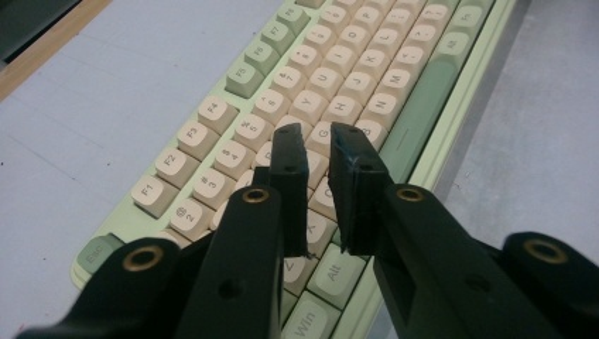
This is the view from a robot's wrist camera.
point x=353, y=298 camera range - 5.0 inches
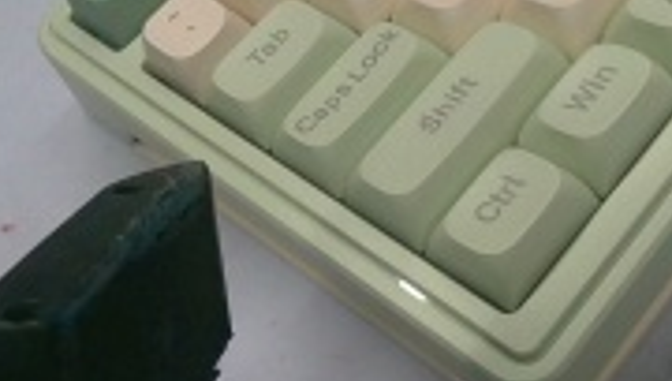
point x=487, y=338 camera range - 4.6 inches
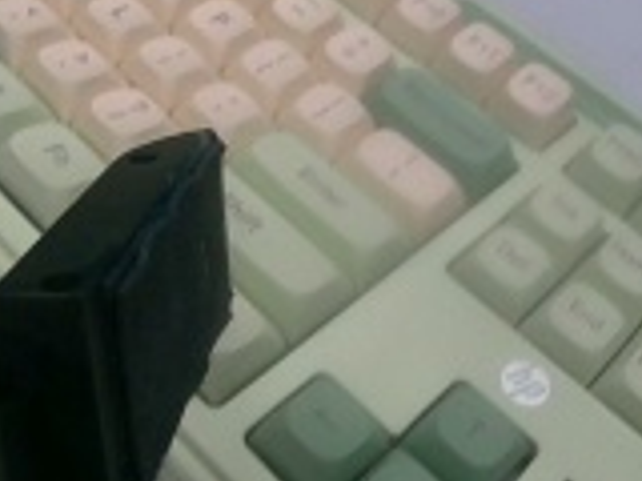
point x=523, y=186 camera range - 8.0 inches
